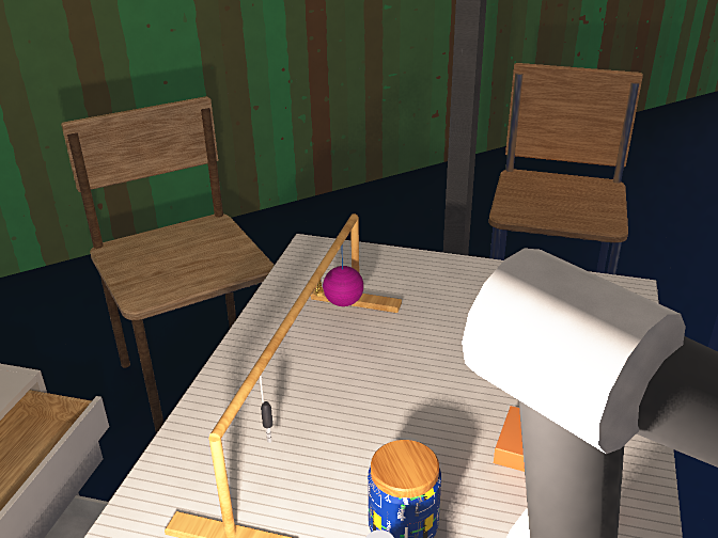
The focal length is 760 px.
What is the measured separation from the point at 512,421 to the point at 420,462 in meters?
0.217

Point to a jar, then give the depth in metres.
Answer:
(404, 490), 0.853 metres

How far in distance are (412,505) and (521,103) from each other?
1.992 meters

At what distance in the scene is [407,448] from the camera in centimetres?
90.5

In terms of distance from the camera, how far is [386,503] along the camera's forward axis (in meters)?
0.868

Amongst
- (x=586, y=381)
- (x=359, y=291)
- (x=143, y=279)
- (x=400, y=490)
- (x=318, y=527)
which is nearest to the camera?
(x=586, y=381)

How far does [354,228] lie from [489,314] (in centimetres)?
78.1

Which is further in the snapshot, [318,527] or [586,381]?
[318,527]

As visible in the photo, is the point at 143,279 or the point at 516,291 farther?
the point at 143,279

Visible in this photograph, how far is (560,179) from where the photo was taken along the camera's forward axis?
266.7 centimetres

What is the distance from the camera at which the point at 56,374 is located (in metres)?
2.531

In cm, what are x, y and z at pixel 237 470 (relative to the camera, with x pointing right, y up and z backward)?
(-16.2, -27.0, -102.5)

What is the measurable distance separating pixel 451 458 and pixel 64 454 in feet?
2.855

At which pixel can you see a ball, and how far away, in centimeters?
[343, 286], 122.1 centimeters

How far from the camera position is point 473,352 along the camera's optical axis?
0.510 meters

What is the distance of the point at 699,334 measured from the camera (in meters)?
2.643

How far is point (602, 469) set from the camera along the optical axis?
1.780ft

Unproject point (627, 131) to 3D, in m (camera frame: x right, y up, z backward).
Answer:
(0.912, 0.466, -2.535)

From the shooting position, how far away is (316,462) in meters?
1.032
